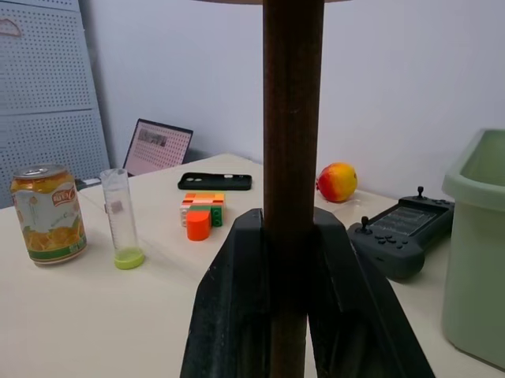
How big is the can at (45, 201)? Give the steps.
Physical size: about 12.5 cm
Edges: (37, 164), (60, 261)
Size in the image = sqrt((60 - 37)^2 + (261 - 164)^2) = 100 px
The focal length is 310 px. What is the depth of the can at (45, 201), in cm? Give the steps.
Distance from the camera = focal length * physical size / size in the image = 310 * 12.5 / 100 = 38.8 cm
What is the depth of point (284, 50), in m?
0.065
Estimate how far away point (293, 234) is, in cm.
7.5
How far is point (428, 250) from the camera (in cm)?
39.8
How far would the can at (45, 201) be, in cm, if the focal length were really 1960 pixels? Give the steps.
Distance from the camera = focal length * physical size / size in the image = 1960 * 12.5 / 100 = 245.0 cm
